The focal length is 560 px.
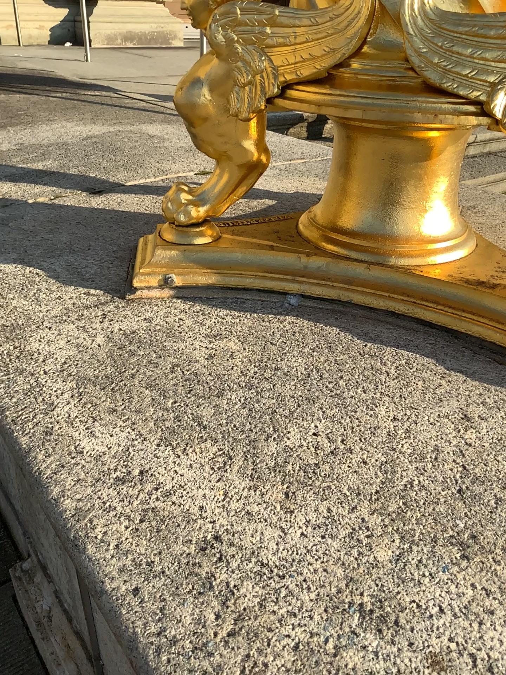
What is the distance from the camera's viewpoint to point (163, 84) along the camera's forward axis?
3.36m

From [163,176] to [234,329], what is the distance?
87cm

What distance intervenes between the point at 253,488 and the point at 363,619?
0.54 feet

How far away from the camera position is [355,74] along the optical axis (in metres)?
0.75

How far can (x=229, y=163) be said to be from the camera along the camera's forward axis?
933 mm

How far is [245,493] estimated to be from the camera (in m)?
0.57

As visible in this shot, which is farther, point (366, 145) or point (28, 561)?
point (28, 561)

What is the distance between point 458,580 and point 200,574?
0.23 metres

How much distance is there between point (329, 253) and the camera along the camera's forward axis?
94cm

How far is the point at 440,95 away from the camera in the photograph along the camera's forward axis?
723mm

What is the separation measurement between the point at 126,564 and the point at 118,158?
148cm

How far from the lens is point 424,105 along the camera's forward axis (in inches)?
27.7

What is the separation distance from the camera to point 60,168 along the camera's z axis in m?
1.63

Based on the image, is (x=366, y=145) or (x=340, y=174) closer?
(x=366, y=145)

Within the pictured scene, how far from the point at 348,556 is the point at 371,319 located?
45 centimetres

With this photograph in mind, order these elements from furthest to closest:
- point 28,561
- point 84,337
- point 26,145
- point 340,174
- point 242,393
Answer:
point 26,145
point 28,561
point 340,174
point 84,337
point 242,393

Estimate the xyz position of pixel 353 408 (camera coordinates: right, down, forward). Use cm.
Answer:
(12, 10, 69)

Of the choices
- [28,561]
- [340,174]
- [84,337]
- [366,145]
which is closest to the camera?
[84,337]

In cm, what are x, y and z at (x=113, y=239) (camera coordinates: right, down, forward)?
(-29, -19, 116)

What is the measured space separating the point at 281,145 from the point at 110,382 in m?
1.60

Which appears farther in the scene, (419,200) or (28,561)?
(28,561)

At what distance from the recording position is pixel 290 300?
923 mm

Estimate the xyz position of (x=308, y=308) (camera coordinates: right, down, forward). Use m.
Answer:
(0.09, -0.03, 0.90)
